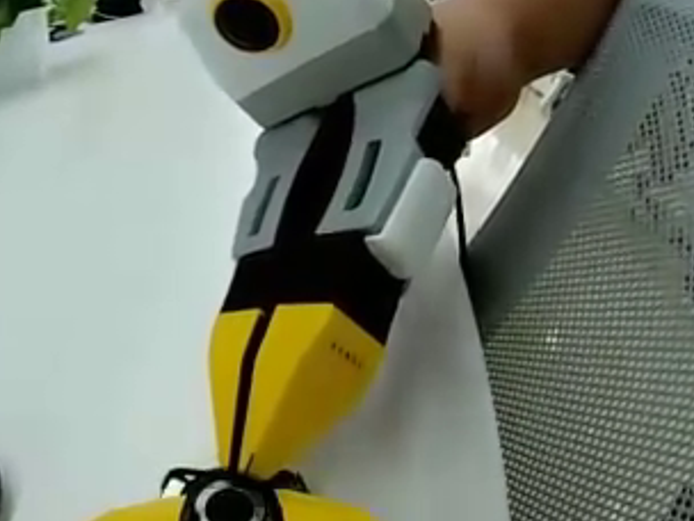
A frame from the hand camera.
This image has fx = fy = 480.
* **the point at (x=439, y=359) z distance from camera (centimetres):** 19.9
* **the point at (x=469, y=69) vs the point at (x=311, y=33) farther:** point at (x=469, y=69)
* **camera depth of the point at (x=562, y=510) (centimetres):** 14.9
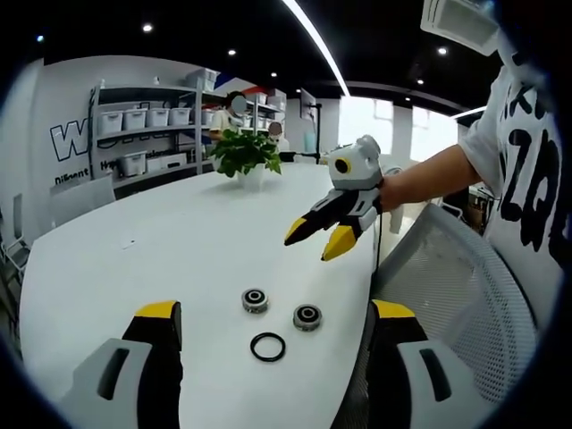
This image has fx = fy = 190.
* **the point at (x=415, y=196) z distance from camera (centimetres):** 27.3
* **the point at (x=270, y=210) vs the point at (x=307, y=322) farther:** point at (x=270, y=210)
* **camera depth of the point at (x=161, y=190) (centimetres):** 91.4
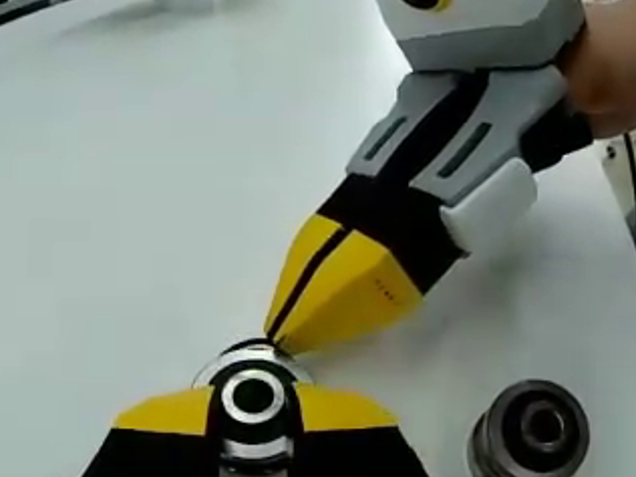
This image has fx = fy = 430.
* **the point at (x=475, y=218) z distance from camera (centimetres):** 12.7
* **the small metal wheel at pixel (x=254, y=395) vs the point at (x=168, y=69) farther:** point at (x=168, y=69)
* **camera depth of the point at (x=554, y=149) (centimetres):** 13.9
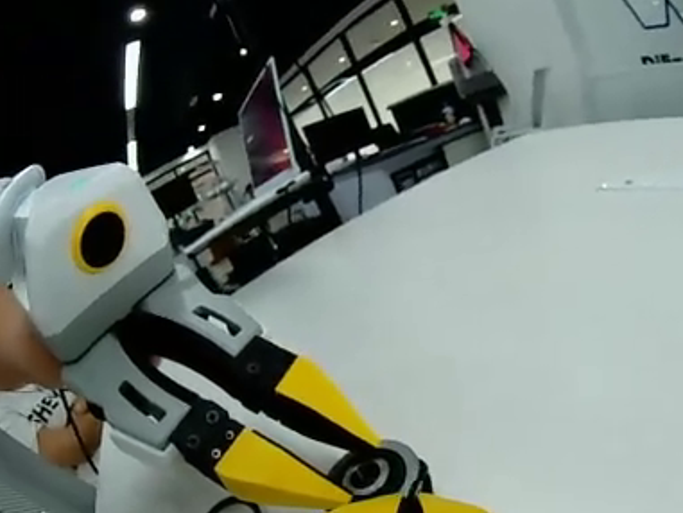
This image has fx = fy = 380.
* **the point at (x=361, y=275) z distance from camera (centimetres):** 40.6
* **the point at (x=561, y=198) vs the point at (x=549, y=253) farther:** point at (x=561, y=198)
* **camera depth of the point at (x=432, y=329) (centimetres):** 24.4
